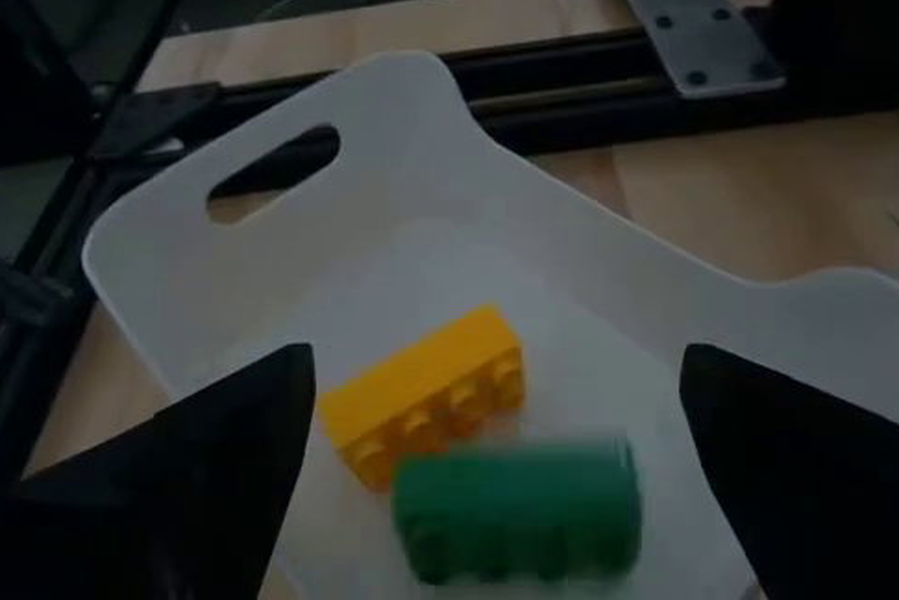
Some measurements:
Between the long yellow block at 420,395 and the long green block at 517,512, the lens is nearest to the long green block.
